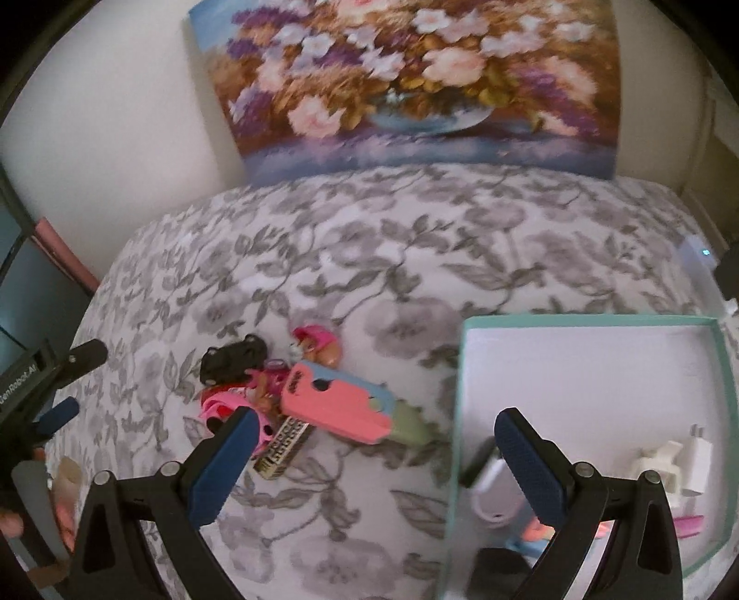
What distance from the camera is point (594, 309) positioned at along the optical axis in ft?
0.643

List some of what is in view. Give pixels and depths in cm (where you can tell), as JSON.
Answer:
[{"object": "white charger", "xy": [693, 462]}, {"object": "small doll", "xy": [319, 346], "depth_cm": 20.0}, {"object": "pink phone case", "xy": [333, 406], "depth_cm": 16.5}, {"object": "open mint box", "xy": [462, 369], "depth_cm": 17.0}]

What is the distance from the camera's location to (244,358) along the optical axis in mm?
222

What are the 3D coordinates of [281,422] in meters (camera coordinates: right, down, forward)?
(-0.070, 0.072, 0.195)

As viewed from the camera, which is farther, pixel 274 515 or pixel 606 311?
pixel 606 311

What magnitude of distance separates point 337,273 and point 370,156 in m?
0.214

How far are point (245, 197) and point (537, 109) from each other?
479 millimetres

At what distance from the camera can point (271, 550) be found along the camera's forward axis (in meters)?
0.155

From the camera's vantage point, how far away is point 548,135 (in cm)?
26.5

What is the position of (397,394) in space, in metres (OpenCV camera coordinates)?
(0.017, 0.051, 0.203)

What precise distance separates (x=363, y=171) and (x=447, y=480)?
39.4cm

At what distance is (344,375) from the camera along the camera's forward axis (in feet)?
0.612

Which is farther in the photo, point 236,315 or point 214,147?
point 214,147

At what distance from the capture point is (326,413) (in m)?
0.162

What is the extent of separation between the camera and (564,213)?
0.256 meters

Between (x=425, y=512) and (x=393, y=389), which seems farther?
(x=393, y=389)

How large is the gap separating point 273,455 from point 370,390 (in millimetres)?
85

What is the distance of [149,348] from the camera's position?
291mm
